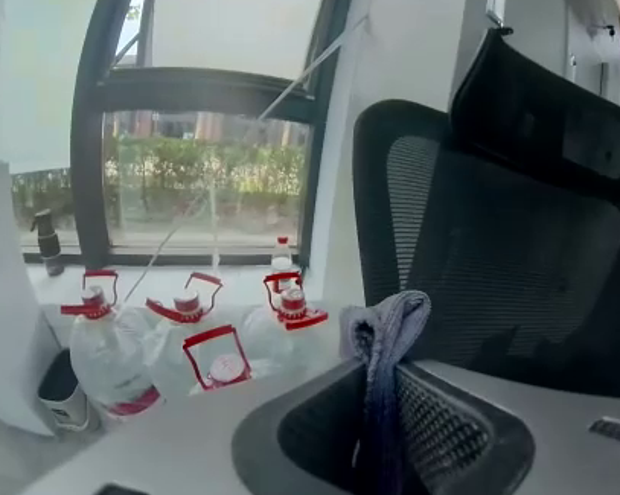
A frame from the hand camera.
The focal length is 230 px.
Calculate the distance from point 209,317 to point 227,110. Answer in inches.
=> Roughly 28 inches
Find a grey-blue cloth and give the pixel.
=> 383,354
